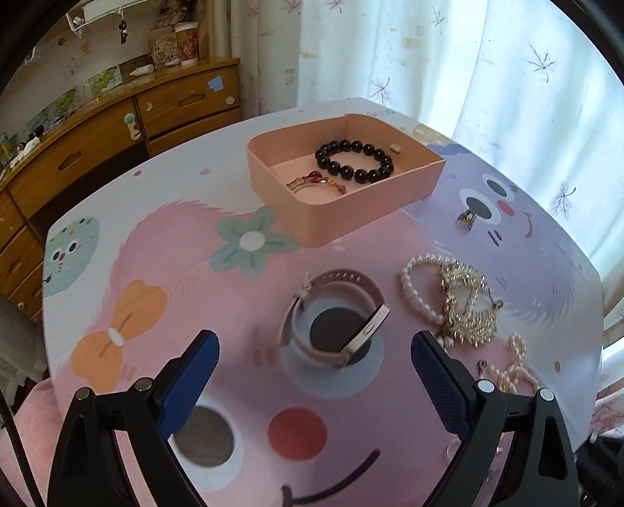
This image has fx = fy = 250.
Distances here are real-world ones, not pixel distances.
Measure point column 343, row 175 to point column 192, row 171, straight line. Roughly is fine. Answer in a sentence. The segment joining point column 343, row 175 and point column 192, row 171 has a length of 0.18 meters.
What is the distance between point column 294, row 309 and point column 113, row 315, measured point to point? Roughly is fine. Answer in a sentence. A straight line from point column 294, row 309 to point column 113, row 315 would be 0.15 meters long.
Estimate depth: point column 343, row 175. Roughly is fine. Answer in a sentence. Point column 343, row 175 is at a depth of 0.25 meters.
